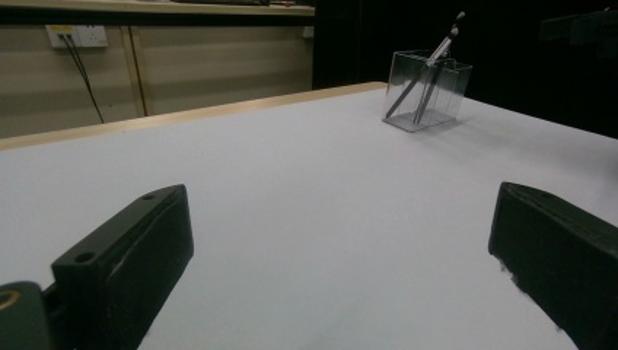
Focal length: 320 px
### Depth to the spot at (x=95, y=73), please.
1.248 meters.

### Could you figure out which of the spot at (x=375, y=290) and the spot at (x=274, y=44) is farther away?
The spot at (x=274, y=44).

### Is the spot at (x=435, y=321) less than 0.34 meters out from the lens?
Yes.

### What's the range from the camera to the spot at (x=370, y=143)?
0.411 meters.

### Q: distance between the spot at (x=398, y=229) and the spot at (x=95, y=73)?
1.425 meters.

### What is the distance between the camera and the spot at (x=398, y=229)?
0.263 meters.

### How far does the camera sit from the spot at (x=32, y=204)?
0.255 meters.

